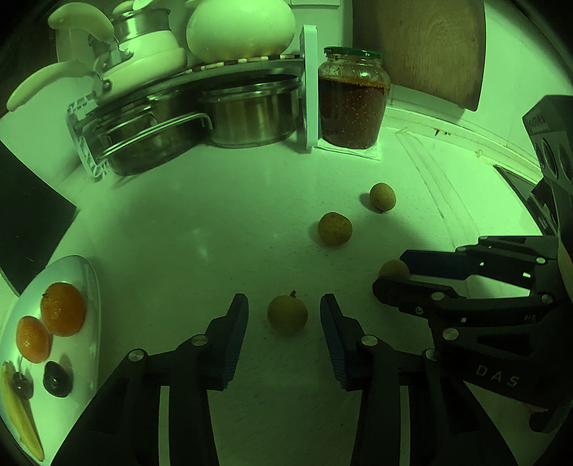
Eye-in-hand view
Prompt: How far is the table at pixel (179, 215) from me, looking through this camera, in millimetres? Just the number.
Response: 207

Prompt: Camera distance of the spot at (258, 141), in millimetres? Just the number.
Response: 293

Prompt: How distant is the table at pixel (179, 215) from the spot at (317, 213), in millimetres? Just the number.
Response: 137

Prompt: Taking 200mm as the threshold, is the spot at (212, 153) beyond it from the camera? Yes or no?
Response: yes

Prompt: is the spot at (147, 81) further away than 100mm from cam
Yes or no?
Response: yes

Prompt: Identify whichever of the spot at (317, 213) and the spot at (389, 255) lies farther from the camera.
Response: spot at (317, 213)

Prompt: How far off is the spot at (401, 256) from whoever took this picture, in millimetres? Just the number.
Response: 147

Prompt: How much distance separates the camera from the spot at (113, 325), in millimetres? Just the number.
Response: 127

